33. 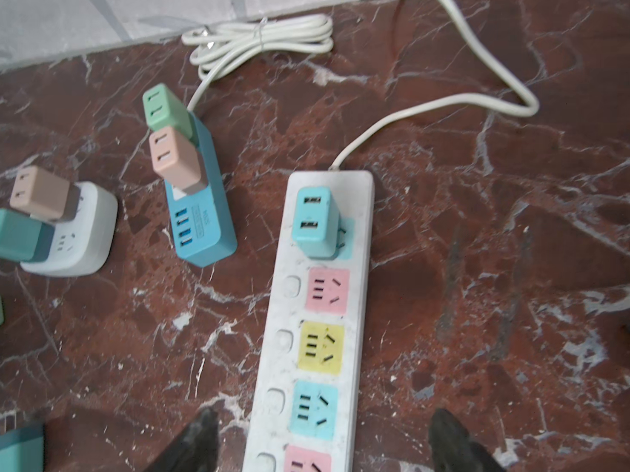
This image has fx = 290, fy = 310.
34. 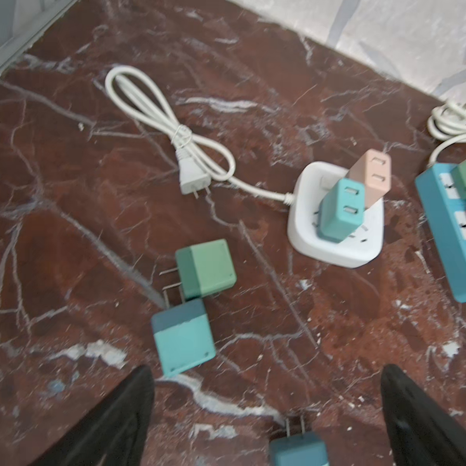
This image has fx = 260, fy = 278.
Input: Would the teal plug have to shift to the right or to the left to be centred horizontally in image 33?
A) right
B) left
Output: A
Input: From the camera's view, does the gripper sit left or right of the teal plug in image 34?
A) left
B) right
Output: A
